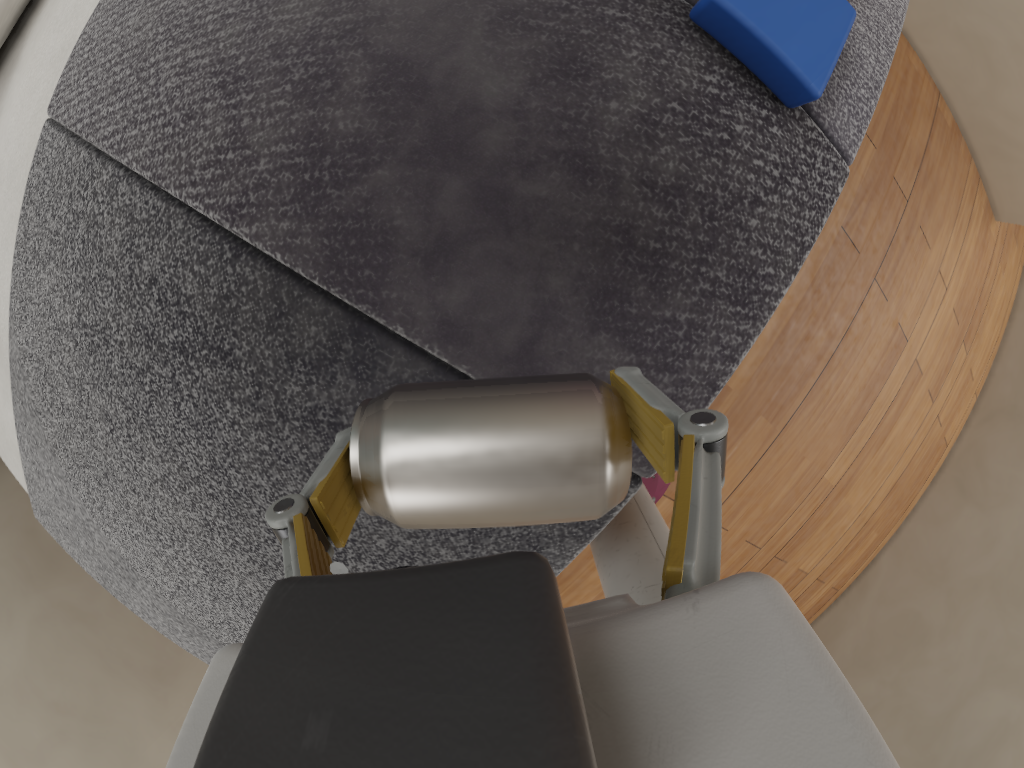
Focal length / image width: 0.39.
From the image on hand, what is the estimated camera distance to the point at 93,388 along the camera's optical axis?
1.019ft

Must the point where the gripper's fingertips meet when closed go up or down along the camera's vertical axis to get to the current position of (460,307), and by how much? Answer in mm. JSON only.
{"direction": "up", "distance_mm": 80}

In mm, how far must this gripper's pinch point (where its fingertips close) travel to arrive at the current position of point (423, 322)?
165

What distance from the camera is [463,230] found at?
0.285m

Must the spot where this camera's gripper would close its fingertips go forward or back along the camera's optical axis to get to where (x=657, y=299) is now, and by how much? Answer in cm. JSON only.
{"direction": "forward", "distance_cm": 13.7}

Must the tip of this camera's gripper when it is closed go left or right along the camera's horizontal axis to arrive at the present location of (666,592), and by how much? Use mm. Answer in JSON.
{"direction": "right", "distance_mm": 43}

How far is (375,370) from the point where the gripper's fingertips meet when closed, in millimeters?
188

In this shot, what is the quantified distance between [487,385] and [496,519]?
5.4 cm

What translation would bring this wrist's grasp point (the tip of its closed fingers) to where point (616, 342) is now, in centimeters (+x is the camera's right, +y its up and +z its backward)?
(9.6, 5.5, -14.9)

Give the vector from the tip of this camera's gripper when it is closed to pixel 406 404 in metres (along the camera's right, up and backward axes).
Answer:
(-0.031, 0.013, 0.019)

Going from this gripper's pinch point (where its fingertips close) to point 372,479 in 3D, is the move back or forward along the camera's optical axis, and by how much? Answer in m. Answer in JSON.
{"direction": "back", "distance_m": 0.027}

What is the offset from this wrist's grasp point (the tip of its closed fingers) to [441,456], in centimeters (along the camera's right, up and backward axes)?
(-1.6, -0.6, 2.9)

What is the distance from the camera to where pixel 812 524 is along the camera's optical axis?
50.50 inches

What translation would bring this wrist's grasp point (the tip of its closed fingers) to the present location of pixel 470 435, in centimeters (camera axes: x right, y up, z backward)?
(-0.5, 0.2, 2.7)

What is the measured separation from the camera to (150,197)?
25.0cm

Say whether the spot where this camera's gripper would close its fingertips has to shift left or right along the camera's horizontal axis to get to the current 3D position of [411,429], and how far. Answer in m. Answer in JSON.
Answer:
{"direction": "left", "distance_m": 0.028}

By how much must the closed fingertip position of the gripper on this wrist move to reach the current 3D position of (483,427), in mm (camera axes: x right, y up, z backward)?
(-1, 5, 26)

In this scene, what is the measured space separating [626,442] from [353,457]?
107 millimetres

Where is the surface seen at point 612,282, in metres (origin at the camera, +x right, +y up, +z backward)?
(0.080, 0.081, -0.303)

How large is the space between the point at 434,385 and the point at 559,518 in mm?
75
